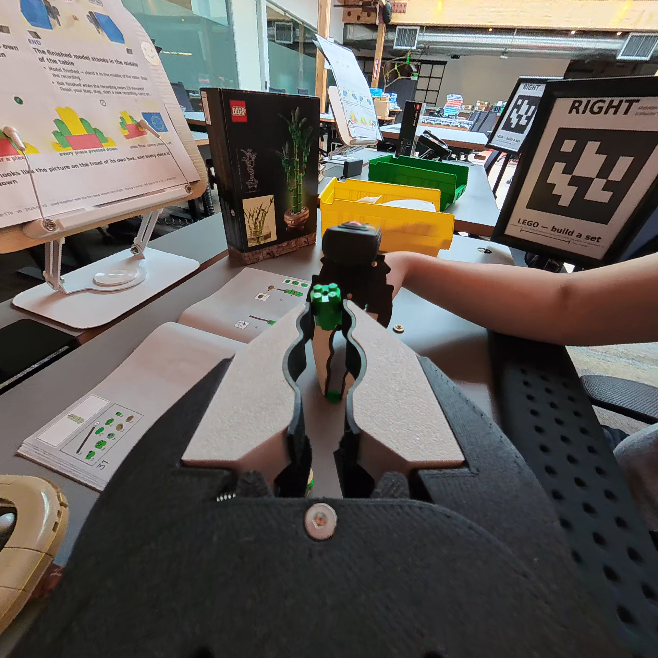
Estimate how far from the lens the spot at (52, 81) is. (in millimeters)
296
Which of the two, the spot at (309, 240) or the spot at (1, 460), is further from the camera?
spot at (309, 240)
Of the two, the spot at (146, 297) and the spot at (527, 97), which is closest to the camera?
spot at (146, 297)
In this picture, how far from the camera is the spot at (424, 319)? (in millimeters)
448
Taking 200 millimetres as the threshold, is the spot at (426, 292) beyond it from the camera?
yep
